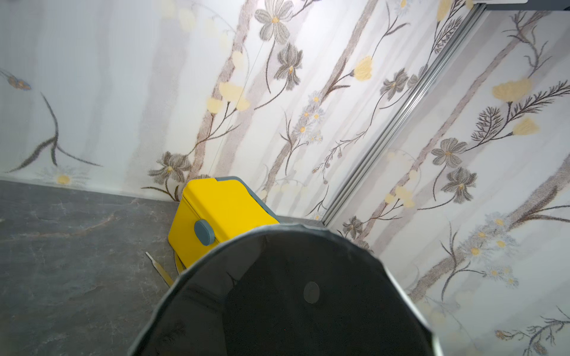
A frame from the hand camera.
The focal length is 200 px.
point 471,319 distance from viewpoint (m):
0.578
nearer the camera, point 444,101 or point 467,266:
point 467,266
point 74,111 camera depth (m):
0.379
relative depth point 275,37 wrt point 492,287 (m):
-0.074
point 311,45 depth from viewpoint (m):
0.537
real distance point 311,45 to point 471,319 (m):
0.865
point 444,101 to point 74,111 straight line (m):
1.046
